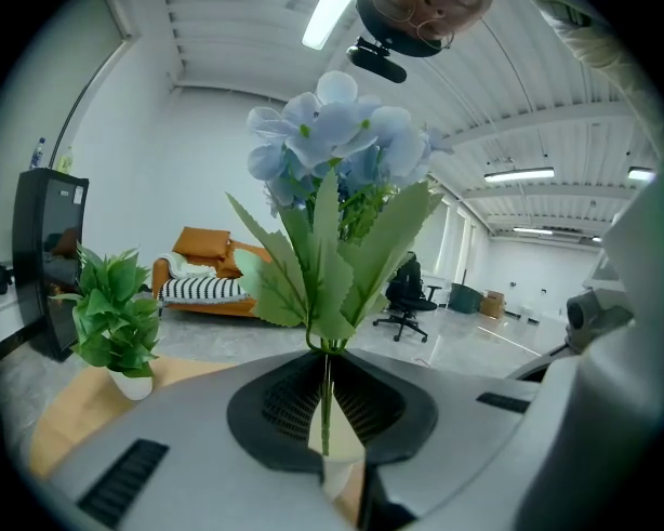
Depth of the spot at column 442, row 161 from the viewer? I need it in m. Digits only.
2.38
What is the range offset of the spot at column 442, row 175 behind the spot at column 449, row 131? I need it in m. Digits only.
1.06
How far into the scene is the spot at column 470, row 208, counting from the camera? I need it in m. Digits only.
3.36
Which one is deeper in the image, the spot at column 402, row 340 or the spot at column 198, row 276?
spot at column 402, row 340
